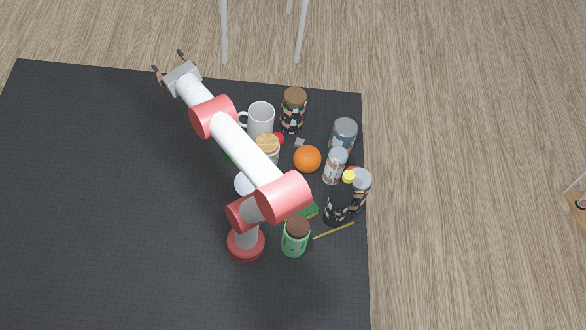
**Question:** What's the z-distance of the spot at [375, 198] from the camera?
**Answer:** 2.34 m

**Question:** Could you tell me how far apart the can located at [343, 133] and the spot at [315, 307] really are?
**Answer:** 0.49 m

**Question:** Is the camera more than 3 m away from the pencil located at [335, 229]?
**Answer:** No

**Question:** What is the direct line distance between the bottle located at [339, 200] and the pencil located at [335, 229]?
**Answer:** 0.14 m

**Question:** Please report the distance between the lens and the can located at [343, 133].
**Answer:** 1.48 m

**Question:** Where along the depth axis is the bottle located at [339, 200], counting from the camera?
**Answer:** 1.32 m

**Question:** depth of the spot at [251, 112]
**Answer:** 1.54 m

